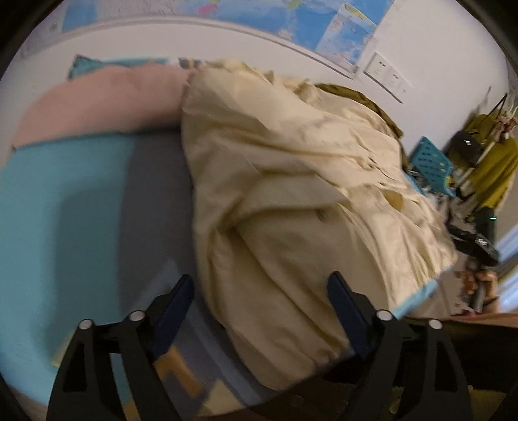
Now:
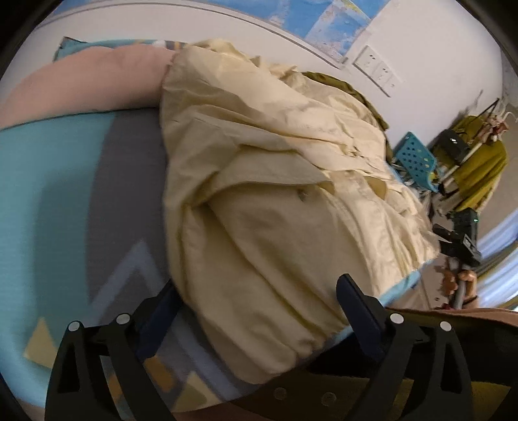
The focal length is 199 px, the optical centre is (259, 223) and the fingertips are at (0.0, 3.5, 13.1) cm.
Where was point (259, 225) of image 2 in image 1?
[282, 247]
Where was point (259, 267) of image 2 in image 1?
[282, 286]
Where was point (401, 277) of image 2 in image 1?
[417, 287]
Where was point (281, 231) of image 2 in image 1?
[302, 252]
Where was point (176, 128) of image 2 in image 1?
[199, 153]
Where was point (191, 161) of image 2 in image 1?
[217, 189]
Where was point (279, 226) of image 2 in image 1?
[301, 247]
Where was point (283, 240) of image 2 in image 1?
[304, 260]
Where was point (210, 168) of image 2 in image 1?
[235, 194]
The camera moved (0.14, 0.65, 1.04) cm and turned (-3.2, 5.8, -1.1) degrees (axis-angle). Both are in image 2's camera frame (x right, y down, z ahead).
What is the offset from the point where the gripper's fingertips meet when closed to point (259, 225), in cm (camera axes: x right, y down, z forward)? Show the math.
In image 1: (282, 247)
Lens distortion: small
Without the rotation = (282, 247) rotated by (3.2, -5.8, 1.1) degrees = (261, 236)
Shift in y = 236 - 225 = 11 px
Pixels from centre = 236 - 223 = 13 px
Depth = (focal length * move down - pixels from centre * move ahead) / shift = (199 * 0.65 - 13 * 1.04) / 11 = (129.35 - 13.52) / 11 = 115.83 / 11 = 10.5 cm
Right of the camera = (x - centre x) * depth / focal length = (259 - 259) * 10.5 / 199 = 0.0 cm
Down from the camera = (y - centre y) * depth / focal length = (225 - 223) * 10.5 / 199 = 0.1 cm
From the fingertips = (right, down, depth) - fingertips = (0.0, 0.1, 10.5) - (0.0, 3.5, 13.1) = (0.0, -3.4, -2.6) cm
Between the fingers? no
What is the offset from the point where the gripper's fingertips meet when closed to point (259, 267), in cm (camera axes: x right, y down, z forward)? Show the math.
In image 1: (282, 286)
Lens distortion: small
Without the rotation = (282, 286) rotated by (3.2, -5.8, 1.1) degrees = (260, 274)
Shift in y = 274 - 267 = 7 px, too small to triangulate
Estimated depth: about 10.7 cm
Right of the camera = (x - centre x) * depth / focal length = (259 - 259) * 10.7 / 199 = 0.0 cm
Down from the camera = (y - centre y) * depth / focal length = (267 - 223) * 10.7 / 199 = 2.4 cm
From the fingertips = (right, down, depth) - fingertips = (0.0, 2.4, 10.7) - (0.0, 3.5, 13.1) = (0.0, -1.1, -2.4) cm
Between the fingers? maybe
